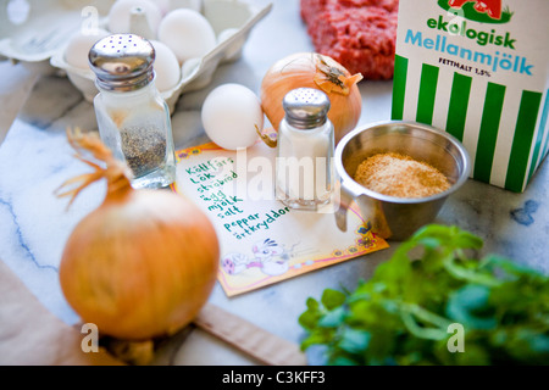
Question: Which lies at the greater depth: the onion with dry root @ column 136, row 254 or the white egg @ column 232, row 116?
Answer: The white egg.

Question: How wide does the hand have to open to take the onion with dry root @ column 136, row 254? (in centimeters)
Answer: Roughly 8.7 centimeters.

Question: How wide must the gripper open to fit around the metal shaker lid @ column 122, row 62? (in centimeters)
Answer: Roughly 4.0 centimeters.

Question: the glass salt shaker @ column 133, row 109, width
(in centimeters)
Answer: Roughly 4.5 centimeters.

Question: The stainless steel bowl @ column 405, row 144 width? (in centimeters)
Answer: Roughly 9.3 centimeters.

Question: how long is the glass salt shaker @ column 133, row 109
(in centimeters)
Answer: Roughly 10.4 centimeters.

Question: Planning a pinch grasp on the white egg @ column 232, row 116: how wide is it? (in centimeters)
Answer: Roughly 4.2 centimeters.

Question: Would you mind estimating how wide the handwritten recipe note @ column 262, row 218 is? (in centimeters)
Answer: Roughly 9.5 centimeters.

